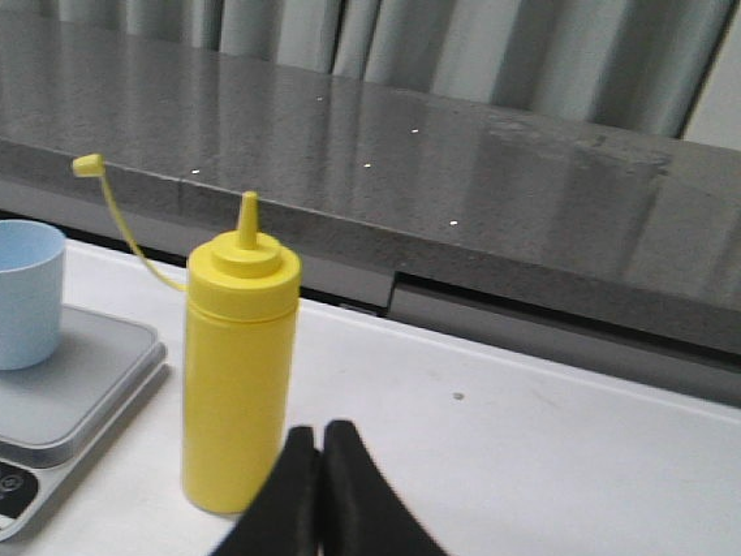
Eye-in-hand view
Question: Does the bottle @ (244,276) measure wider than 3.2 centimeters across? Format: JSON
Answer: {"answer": true}

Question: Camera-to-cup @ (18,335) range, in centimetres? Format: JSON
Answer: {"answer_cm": 41.5}

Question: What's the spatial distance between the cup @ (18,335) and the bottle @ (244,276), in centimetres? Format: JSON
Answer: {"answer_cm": 18.0}

